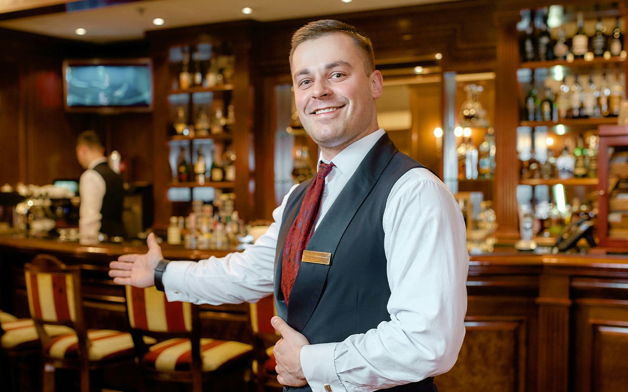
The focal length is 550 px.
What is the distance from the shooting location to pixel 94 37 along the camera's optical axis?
6.00 metres

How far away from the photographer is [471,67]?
452 centimetres

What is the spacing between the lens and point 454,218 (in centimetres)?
108

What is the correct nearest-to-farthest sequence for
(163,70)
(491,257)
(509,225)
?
1. (491,257)
2. (509,225)
3. (163,70)

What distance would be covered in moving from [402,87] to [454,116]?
6.32 feet

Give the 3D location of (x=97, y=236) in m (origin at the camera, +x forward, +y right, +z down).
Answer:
(3.55, -1.40, 0.26)

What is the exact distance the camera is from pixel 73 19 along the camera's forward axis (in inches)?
209

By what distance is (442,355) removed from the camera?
1.01 meters

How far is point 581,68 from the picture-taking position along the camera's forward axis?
4301 mm

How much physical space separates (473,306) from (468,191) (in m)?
2.31

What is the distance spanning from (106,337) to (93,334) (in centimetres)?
10

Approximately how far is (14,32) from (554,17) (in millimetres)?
5097

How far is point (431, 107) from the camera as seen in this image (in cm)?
600

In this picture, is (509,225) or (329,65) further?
(509,225)

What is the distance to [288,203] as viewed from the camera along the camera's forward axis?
4.84 feet

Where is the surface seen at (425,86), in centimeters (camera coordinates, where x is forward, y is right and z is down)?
(601, 121, -119)

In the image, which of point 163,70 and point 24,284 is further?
point 163,70

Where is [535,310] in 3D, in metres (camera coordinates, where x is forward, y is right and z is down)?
(2.42, 0.97, 0.50)

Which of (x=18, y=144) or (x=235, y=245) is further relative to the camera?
(x=18, y=144)

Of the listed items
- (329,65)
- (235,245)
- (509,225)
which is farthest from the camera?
(509,225)

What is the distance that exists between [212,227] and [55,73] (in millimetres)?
3752

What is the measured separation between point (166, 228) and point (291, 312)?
4.60 meters

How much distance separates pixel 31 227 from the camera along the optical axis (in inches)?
159
